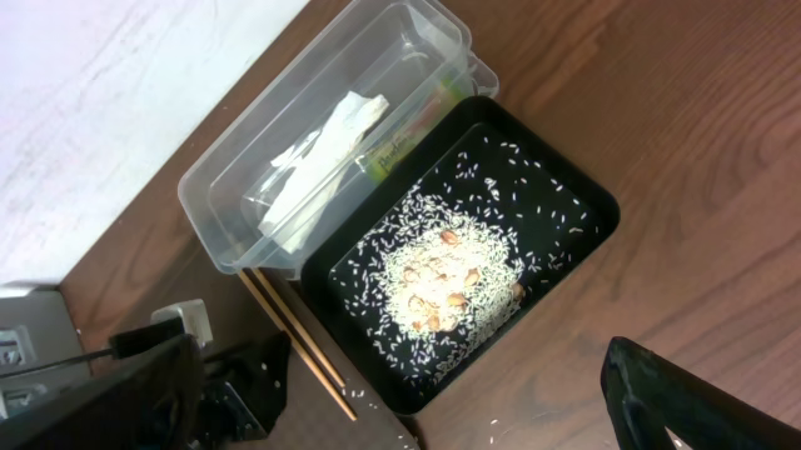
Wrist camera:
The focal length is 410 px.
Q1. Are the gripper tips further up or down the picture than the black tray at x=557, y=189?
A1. down

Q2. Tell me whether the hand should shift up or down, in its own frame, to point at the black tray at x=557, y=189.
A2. down

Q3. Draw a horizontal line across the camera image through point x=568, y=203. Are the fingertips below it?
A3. yes

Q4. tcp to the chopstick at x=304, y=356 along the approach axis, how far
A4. roughly 27.1cm

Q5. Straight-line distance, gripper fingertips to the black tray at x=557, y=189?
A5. roughly 33.8cm

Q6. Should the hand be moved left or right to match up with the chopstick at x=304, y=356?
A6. left

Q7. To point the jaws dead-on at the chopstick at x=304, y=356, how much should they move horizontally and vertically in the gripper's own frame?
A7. left: 10.3cm / down: 24.7cm

